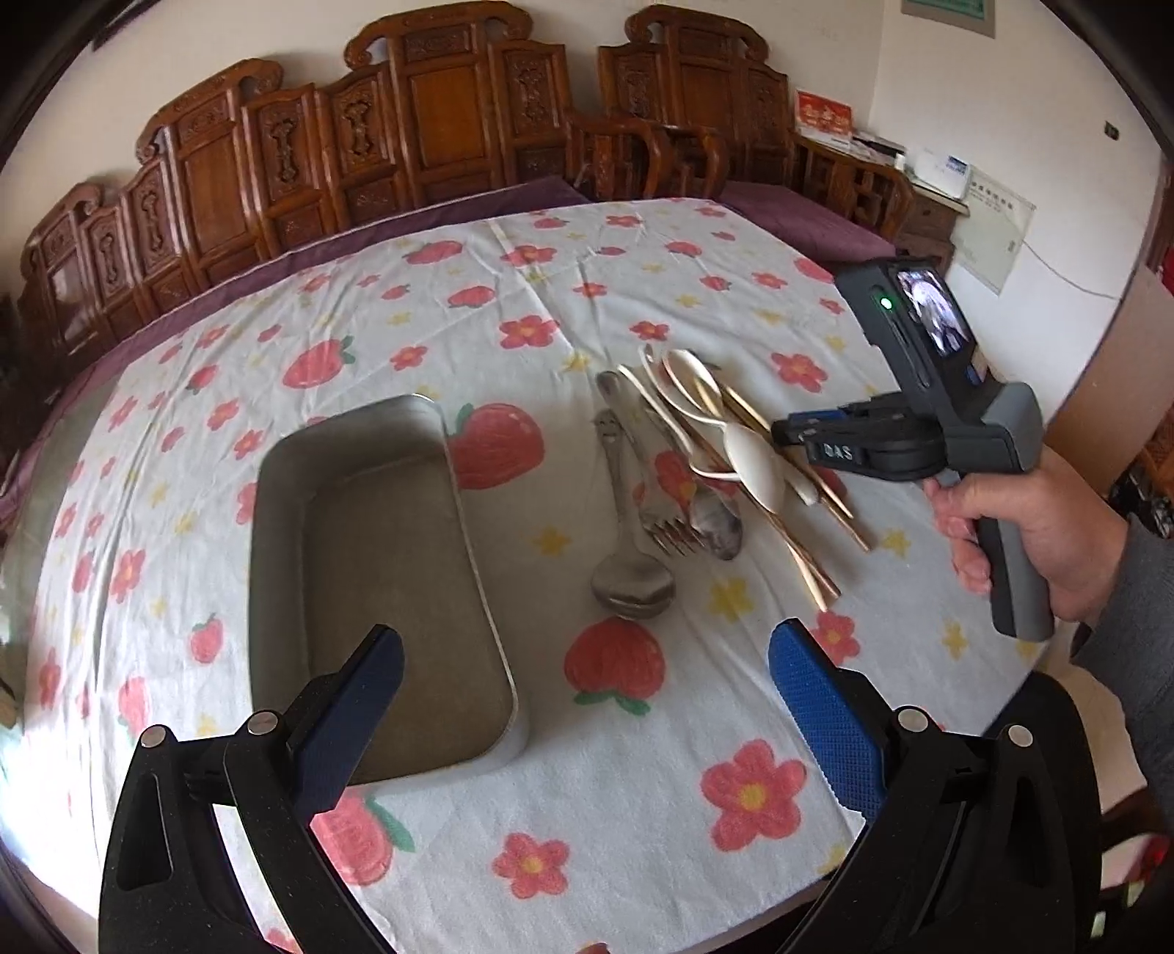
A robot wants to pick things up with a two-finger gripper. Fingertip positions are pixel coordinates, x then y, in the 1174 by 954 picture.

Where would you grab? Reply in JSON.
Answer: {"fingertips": [[439, 728], [523, 802]]}

